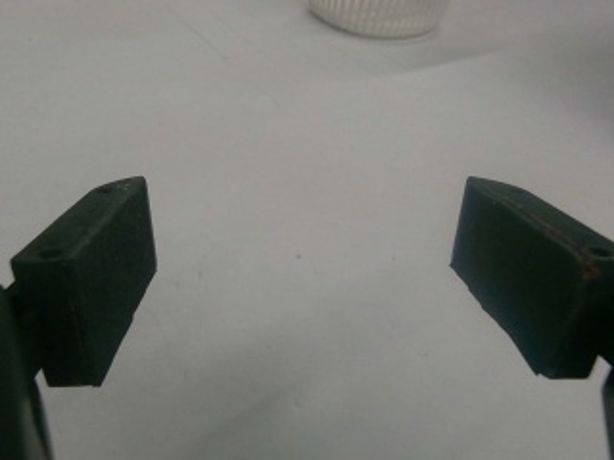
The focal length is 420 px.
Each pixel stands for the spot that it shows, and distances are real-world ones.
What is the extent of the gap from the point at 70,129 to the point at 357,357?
185 millimetres

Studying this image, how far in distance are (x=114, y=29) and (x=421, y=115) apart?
0.750 ft

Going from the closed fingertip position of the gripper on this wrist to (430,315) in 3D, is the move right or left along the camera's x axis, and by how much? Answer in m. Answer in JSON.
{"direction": "right", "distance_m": 0.051}

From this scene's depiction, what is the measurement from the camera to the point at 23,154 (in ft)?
0.638

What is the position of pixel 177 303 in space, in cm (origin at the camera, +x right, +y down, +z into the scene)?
(-4.9, 2.8, 15.5)

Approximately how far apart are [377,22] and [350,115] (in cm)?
12.5

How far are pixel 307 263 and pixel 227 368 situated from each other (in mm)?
57

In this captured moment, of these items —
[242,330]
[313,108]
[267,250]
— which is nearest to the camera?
[242,330]

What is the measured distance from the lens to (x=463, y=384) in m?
0.153

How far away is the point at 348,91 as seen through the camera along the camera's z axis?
0.286m

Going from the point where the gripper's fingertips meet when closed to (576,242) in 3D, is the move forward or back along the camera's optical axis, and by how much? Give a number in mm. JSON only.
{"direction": "back", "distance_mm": 32}

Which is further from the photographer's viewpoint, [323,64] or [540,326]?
[323,64]

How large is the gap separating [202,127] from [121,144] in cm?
4.5

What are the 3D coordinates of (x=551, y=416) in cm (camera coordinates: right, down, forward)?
(8.6, 6.6, 15.1)

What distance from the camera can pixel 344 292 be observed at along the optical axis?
6.77 inches

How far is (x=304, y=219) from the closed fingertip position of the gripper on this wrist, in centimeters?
8.8

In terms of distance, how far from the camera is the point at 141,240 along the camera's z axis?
9.6cm

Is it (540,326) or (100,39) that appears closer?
(540,326)

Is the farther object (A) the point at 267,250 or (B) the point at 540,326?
(A) the point at 267,250

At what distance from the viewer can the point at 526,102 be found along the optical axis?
316 millimetres

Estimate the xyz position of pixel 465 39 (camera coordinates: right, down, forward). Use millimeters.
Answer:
(143, -174, 385)

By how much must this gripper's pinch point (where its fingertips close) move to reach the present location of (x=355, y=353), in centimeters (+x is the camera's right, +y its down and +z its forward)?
(1.9, 5.0, 4.6)

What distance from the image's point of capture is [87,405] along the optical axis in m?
0.126

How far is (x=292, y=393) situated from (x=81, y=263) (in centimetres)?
9.2

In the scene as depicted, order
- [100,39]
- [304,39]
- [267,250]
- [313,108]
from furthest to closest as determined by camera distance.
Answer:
[304,39] → [100,39] → [313,108] → [267,250]

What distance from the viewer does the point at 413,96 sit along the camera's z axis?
0.965ft

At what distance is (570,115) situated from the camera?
1.025 feet
